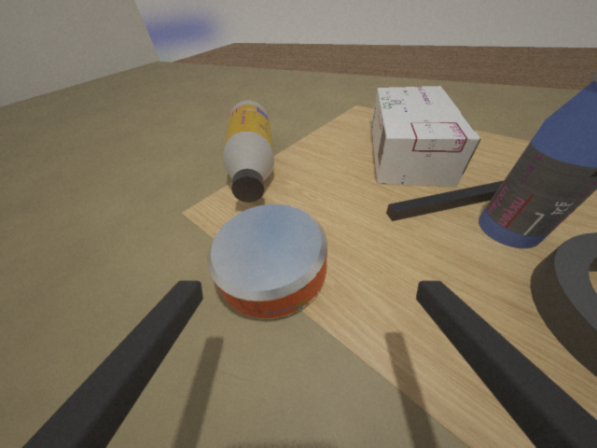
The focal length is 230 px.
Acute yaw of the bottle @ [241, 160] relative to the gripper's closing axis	82°
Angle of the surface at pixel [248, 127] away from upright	79°
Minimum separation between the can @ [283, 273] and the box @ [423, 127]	4.1 inches
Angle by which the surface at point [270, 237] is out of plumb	90°
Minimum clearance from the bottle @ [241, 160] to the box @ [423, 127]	4.4 inches
